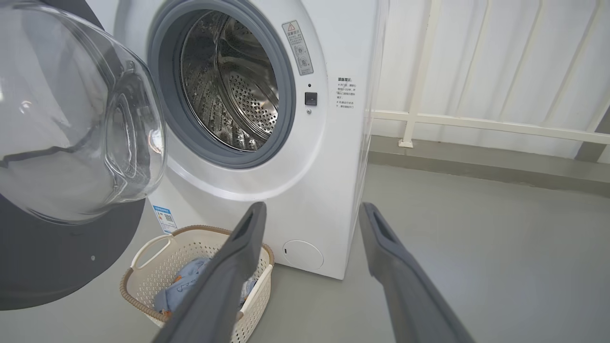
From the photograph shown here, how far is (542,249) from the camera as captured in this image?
2.231ft

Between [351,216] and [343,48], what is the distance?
31.2cm

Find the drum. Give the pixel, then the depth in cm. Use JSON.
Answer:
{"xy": [229, 86], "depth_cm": 72.3}

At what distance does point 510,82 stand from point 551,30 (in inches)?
8.97

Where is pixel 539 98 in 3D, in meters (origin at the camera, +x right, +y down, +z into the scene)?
(1.034, -0.313, 0.975)

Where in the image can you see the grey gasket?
[161,95]

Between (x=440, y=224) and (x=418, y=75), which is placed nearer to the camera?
(x=440, y=224)

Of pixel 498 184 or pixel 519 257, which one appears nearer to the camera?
pixel 519 257

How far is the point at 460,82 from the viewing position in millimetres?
1056

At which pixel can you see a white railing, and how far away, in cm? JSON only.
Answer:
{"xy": [476, 124], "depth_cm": 103.2}

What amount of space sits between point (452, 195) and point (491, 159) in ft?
1.179

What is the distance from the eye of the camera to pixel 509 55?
94.8 centimetres

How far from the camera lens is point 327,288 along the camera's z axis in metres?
0.587

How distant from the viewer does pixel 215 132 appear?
0.599 m

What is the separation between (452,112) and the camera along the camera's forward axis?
112.2 cm

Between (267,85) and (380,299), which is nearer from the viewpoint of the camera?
(380,299)

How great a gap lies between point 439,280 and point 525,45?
102.5cm

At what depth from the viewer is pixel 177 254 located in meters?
0.578

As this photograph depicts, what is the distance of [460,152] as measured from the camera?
1.174m

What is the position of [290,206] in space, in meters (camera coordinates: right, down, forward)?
(-0.026, 0.080, 0.510)
